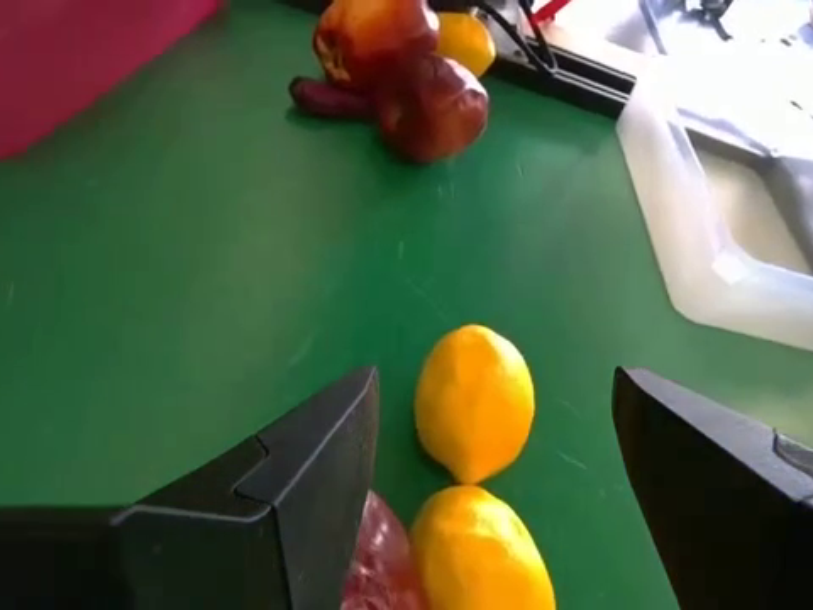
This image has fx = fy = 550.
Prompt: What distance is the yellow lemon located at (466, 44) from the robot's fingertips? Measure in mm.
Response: It measures 376 millimetres.

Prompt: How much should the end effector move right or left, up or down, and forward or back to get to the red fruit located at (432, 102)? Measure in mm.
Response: That's 29 millimetres to the left, 55 millimetres up and 267 millimetres forward.

